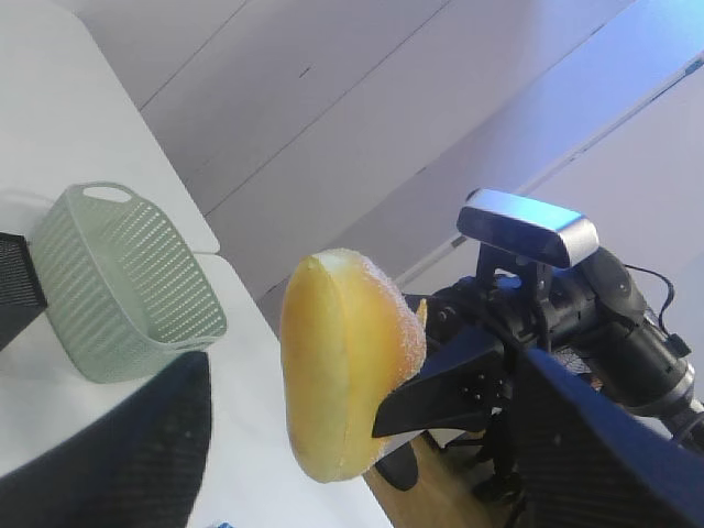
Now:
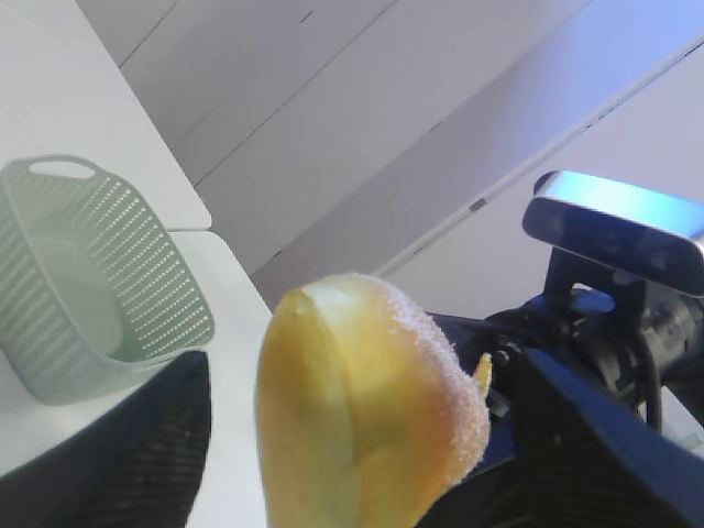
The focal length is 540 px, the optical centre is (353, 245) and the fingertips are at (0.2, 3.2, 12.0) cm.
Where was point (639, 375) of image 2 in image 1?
[536, 329]
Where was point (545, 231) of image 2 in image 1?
[472, 230]
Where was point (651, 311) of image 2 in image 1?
[547, 287]
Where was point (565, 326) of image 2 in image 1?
[484, 294]
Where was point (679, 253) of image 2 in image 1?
[549, 240]
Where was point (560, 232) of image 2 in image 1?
[481, 231]
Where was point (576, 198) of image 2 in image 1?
[490, 206]
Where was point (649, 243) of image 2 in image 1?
[532, 234]
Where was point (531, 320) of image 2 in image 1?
[462, 291]
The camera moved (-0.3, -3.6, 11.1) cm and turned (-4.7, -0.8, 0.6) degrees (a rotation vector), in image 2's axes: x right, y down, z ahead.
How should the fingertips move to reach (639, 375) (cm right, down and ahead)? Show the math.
Same point in image 1: (536, 329)
Lens distortion: small
Without the rotation = (536, 329) rotated by (4.7, 0.8, -0.6) degrees = (543, 282)
Parallax in x = 543 − 639 = -96 px
Pixels from centre = 543 − 353 = 190 px
Depth = (focal length × move right − pixels from centre × move ahead) ÷ parallax = (540 × (-0.3) − 190 × 11.1) ÷ (-96) = (-162 − 2109) ÷ (-96) = -2271 ÷ (-96) = 23.7 cm
Right of the camera = (x − centre x) × depth ÷ focal length = (639 − 353) × 23.7 ÷ 540 = 12.6 cm
Down from the camera = (y − centre y) × depth ÷ focal length = (375 − 245) × 23.7 ÷ 540 = 5.7 cm
From the fingertips = (right, down, depth) − fingertips = (12.6, 5.7, 23.7) − (0.2, 3.2, 12.0) = (12.4, 2.5, 11.7) cm
Between the fingers? no
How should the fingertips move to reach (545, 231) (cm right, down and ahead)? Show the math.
Same point in image 1: (472, 230)
Lens distortion: small
Without the rotation = (472, 230) rotated by (4.7, 0.8, -0.6) degrees = (480, 184)
Parallax in x = 480 − 545 = -65 px
Pixels from centre = 480 − 353 = 127 px
Depth = (focal length × move right − pixels from centre × move ahead) ÷ parallax = (540 × (-0.3) − 127 × 11.1) ÷ (-65) = (-162 − 1409.7) ÷ (-65) = -1571.7 ÷ (-65) = 24.2 cm
Right of the camera = (x − centre x) × depth ÷ focal length = (545 − 353) × 24.2 ÷ 540 = 8.6 cm
Down from the camera = (y − centre y) × depth ÷ focal length = (231 − 245) × 24.2 ÷ 540 = -0.6 cm
From the fingertips = (right, down, depth) − fingertips = (8.6, -0.6, 24.2) − (0.2, 3.2, 12.0) = (8.4, -3.8, 12.2) cm
Between the fingers? no
